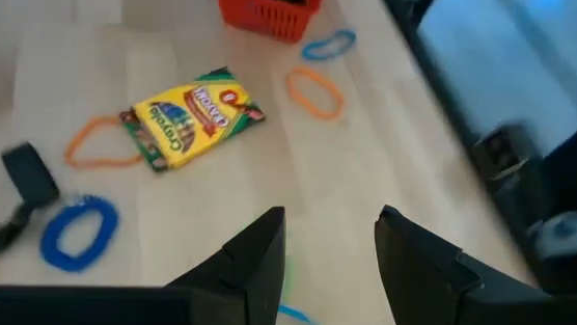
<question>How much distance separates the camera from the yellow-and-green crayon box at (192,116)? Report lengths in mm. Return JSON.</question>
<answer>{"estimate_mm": 301}</answer>
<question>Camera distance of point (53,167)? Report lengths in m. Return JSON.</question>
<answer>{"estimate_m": 0.27}</answer>
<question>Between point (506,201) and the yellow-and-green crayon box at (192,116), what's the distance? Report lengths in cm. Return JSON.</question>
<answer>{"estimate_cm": 32}</answer>
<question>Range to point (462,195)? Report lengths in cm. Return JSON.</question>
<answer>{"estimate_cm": 33}</answer>
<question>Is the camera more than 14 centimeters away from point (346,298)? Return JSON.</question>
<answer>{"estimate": true}</answer>
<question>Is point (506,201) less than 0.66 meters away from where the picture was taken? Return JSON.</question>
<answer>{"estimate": true}</answer>
